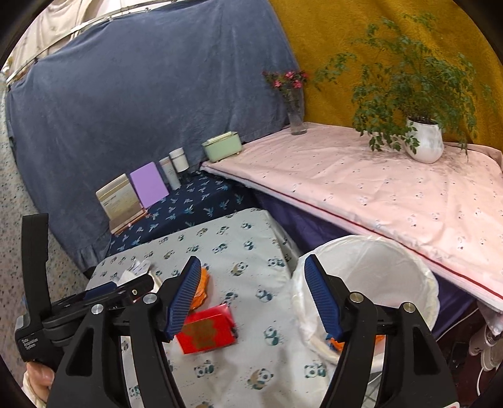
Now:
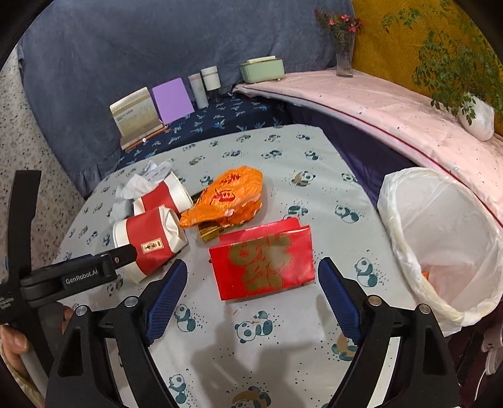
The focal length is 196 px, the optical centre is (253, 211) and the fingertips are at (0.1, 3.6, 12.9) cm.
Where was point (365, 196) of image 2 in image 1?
[283, 277]
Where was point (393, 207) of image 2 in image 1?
[298, 287]
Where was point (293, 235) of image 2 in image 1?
[217, 317]
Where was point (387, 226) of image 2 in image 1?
[292, 302]
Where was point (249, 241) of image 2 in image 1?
[196, 322]
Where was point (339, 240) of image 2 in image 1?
[255, 316]
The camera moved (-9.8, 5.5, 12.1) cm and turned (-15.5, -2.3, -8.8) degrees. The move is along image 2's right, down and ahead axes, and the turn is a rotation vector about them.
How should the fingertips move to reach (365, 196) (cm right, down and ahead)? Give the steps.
In image 1: (283, 277)
Lens distortion: too large to triangulate
Depth ≈ 23.9 cm
Right of the camera ≈ 15.6 cm
Down from the camera ≈ -2.0 cm
From the fingertips = (right, down, depth) − fingertips = (15.6, -2.0, 23.9) − (0.1, 3.6, 12.9) = (15.5, -5.6, 11.0) cm
Between the fingers? no
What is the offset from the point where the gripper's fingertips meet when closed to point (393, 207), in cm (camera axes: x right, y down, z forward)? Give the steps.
In image 1: (298, 287)
Lens distortion: too large to triangulate
Depth ≈ 19.0 cm
Right of the camera ≈ 16.9 cm
Down from the camera ≈ -0.4 cm
From the fingertips = (right, down, depth) − fingertips = (16.9, -0.4, 19.0) − (0.1, 3.6, 12.9) = (16.8, -4.0, 6.1) cm
Between the fingers? no
